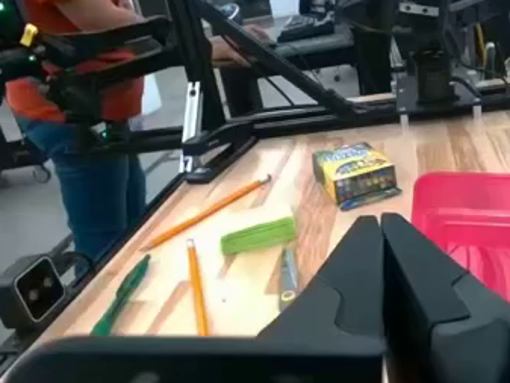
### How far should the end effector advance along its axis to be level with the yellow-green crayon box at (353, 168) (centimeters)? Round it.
39

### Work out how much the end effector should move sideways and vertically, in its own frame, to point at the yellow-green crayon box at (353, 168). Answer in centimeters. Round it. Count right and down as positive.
[2, 15]

